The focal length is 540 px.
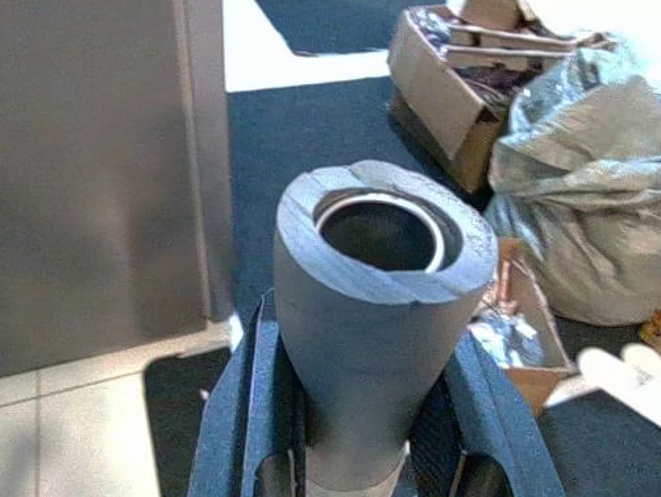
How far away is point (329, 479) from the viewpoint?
0.101 meters

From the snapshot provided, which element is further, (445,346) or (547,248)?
(547,248)

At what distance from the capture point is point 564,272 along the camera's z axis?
42.94 inches

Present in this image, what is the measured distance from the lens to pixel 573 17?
4.113 ft

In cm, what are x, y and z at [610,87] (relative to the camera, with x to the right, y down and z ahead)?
(50.6, -29.2, 97.3)

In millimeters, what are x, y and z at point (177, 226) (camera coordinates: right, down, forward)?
(-258, -38, 880)

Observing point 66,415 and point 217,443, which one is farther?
point 66,415

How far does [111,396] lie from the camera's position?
979mm

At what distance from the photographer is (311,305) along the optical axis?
0.221 feet

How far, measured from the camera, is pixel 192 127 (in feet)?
2.494

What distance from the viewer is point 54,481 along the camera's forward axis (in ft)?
2.860

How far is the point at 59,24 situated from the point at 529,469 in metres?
0.713

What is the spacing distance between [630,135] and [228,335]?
0.871 m

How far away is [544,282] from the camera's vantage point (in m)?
1.129

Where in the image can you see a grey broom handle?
[382,268]

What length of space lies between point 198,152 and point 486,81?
33.97 inches

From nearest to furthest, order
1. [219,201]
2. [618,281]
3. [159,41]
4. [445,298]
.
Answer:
[445,298] → [159,41] → [219,201] → [618,281]

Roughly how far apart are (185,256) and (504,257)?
0.641 m
